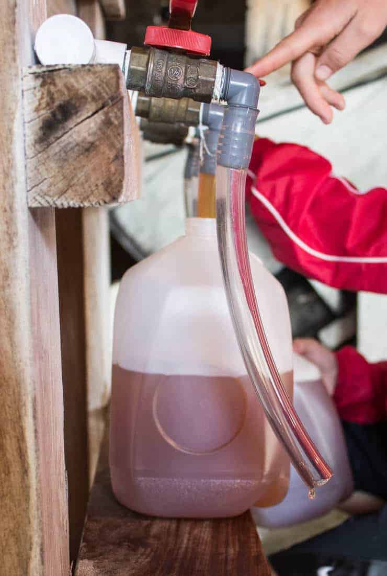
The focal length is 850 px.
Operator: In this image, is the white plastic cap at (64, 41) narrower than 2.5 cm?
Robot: No
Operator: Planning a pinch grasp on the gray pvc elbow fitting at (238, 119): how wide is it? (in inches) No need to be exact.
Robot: 1 in
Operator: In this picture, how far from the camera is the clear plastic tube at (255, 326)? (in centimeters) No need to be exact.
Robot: 66 cm
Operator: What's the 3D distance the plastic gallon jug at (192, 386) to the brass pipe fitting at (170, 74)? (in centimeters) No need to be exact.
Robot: 32 cm
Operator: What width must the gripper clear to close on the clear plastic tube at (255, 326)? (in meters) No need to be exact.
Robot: 0.02 m
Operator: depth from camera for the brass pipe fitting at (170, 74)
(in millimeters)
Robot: 596 mm
